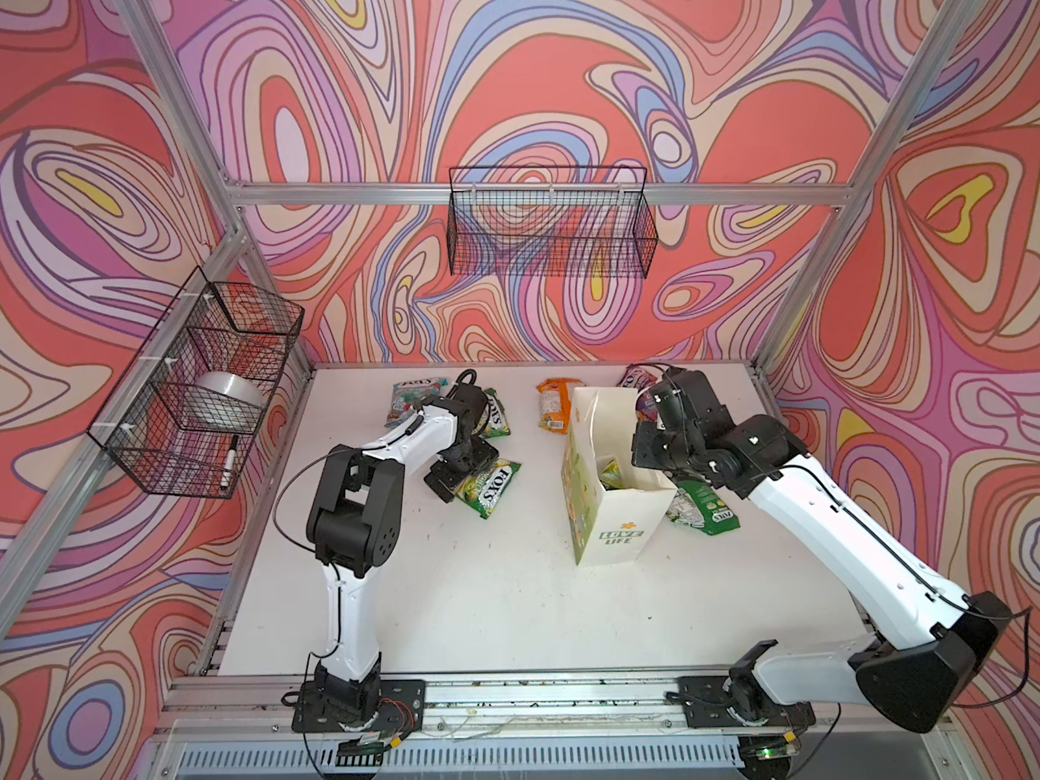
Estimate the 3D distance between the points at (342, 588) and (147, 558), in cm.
39.1
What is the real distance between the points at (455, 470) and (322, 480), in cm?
33.2
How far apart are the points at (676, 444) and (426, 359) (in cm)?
81.3
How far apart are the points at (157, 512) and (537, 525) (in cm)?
64.5
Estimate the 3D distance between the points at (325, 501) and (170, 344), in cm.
41.3
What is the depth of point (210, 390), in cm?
69.4
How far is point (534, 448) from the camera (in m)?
1.097
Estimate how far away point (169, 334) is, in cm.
75.0
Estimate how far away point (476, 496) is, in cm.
95.9
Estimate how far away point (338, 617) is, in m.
0.591
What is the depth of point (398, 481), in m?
0.554
